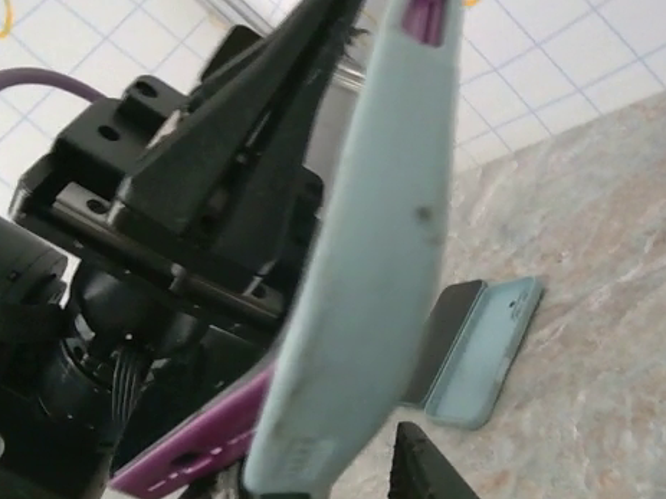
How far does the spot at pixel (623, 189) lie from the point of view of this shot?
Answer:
I'd say 0.512m.
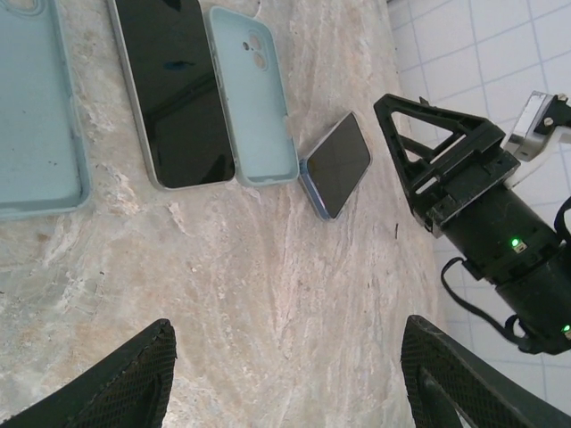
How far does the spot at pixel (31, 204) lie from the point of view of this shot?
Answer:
I'd say 0.172m.
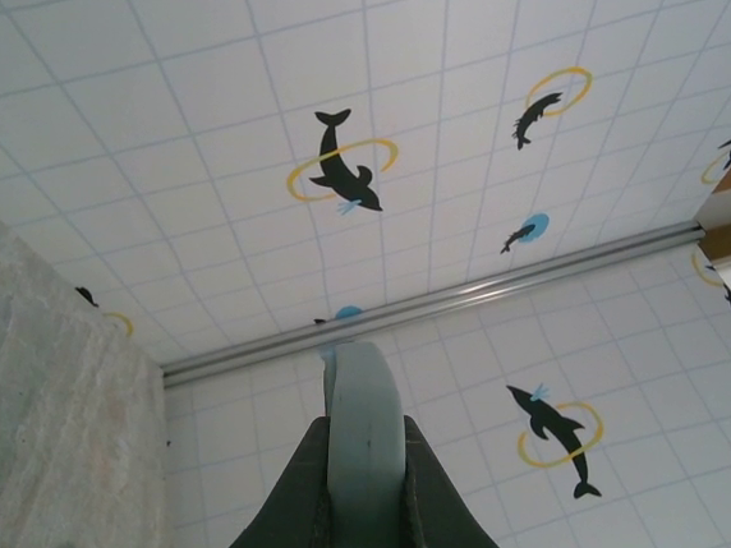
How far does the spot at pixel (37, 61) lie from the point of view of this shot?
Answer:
I'd say 0.372m.
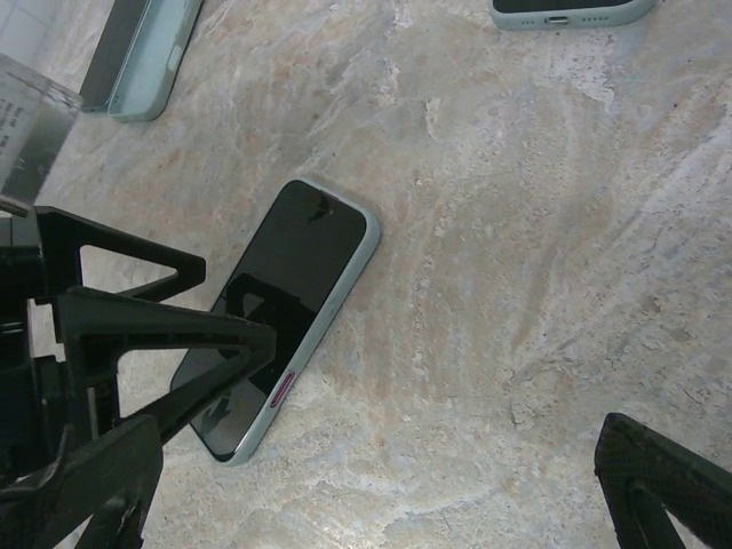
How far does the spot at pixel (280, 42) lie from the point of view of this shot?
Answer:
I'd say 0.312m.
